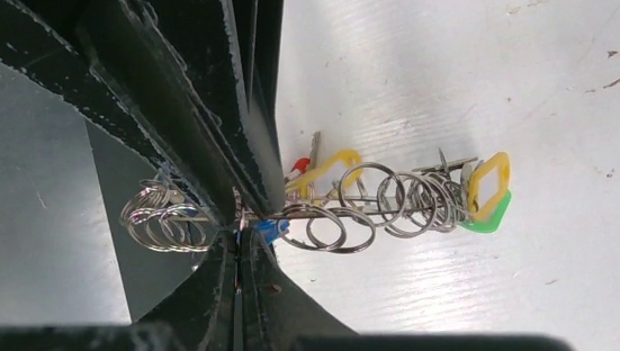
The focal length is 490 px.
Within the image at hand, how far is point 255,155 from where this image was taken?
120mm

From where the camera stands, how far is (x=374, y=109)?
1.098ft

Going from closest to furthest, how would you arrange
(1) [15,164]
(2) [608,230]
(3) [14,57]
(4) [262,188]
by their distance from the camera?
1. (3) [14,57]
2. (4) [262,188]
3. (2) [608,230]
4. (1) [15,164]

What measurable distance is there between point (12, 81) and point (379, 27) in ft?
1.001

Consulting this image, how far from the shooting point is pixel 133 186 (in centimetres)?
36.8

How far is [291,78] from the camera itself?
0.345m

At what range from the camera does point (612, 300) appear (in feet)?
1.021

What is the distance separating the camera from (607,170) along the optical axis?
312 mm

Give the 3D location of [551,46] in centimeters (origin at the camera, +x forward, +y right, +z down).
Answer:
(31.7, 14.5, -7.8)

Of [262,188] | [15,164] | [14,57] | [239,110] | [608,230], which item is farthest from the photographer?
[15,164]

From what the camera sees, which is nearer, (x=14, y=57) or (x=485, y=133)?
(x=14, y=57)

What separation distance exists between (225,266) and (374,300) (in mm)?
241

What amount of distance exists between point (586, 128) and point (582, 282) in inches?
3.64

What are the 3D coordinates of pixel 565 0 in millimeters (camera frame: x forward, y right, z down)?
(316, 152, -105)

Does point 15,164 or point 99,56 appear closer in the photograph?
point 99,56

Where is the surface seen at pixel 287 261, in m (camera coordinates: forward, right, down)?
(0.344, -0.017, 0.061)

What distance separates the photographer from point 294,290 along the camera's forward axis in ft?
0.314

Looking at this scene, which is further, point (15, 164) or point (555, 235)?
point (15, 164)

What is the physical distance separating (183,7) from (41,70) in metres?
0.033

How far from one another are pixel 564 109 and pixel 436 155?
0.255 feet

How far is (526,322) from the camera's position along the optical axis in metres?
0.318

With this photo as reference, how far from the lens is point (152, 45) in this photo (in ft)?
0.326

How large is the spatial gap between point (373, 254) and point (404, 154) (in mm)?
70
